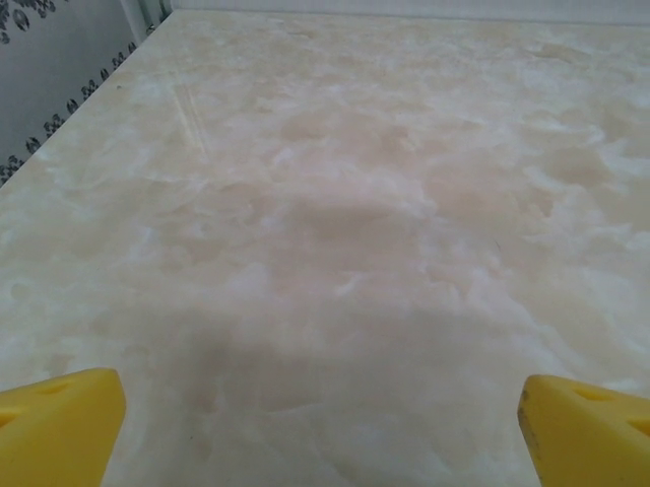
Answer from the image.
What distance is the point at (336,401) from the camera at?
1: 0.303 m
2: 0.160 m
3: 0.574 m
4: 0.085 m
2
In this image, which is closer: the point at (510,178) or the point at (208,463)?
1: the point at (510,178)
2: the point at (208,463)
2
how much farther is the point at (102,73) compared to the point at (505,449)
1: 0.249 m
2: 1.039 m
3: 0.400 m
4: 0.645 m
1
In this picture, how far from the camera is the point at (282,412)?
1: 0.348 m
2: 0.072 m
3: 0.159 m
3
